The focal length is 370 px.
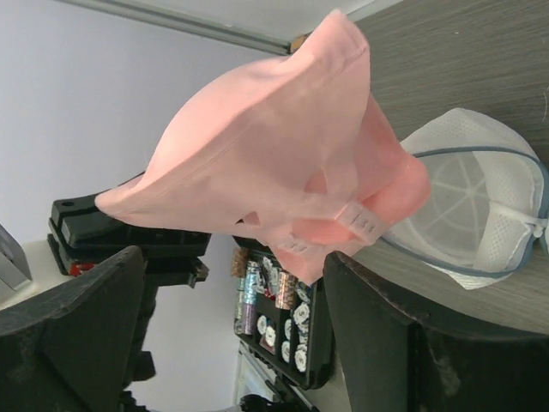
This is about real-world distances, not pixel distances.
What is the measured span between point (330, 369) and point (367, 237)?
0.498 meters

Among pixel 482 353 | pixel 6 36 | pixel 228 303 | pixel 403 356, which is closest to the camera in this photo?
pixel 482 353

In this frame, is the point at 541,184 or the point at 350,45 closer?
the point at 350,45

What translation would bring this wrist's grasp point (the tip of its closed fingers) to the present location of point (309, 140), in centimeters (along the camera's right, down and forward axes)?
(3.4, -5.4, 4.7)

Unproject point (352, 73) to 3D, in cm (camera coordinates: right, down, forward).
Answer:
(3.5, -6.0, 17.4)

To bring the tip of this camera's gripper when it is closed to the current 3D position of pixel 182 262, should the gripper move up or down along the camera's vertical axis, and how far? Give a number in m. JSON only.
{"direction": "down", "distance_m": 0.021}

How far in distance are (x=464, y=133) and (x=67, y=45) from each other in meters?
0.732

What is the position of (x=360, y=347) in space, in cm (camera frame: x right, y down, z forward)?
(2.4, 4.0, 10.6)

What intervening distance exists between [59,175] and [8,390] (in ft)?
2.619

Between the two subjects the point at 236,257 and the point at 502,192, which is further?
the point at 236,257

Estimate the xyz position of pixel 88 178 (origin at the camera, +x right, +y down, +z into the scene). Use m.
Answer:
(-0.401, -0.060, 0.767)

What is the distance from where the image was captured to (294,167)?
205mm

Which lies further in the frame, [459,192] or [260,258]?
[260,258]

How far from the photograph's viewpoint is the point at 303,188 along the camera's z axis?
216 millimetres

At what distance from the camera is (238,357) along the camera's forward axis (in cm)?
101.2

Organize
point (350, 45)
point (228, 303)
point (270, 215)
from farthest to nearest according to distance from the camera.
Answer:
point (228, 303) > point (270, 215) > point (350, 45)

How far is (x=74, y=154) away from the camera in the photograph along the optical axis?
2.448ft

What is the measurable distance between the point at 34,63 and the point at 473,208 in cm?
79.4

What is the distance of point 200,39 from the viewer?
2.756ft

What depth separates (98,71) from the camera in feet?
2.447

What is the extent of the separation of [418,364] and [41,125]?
831mm

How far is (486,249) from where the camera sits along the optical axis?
384mm

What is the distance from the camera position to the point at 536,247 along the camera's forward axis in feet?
1.301

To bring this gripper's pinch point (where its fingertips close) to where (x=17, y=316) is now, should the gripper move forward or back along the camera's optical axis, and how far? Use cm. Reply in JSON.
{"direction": "back", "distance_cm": 7.4}

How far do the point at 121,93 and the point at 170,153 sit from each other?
0.673 m

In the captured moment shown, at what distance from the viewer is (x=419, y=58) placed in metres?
0.542

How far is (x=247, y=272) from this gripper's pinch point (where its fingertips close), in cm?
71.3
